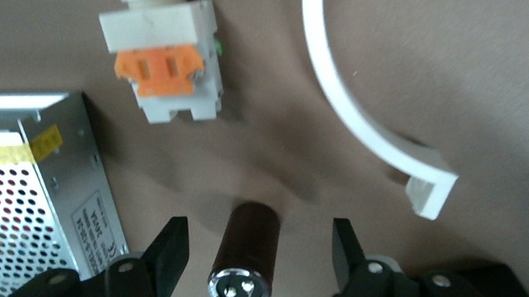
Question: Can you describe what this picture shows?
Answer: Two dark gripper fingers reach in over a brownish surface holding a dark cylinder, a perforated metal box, a white and orange part and a curved white strip.

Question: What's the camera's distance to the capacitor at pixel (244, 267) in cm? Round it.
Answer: 15 centimeters

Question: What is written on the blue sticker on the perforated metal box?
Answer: The sticker is yellow, not blue

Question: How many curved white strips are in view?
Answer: Just one

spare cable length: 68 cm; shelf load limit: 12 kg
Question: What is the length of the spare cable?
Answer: The spare cable is 68 cm long.

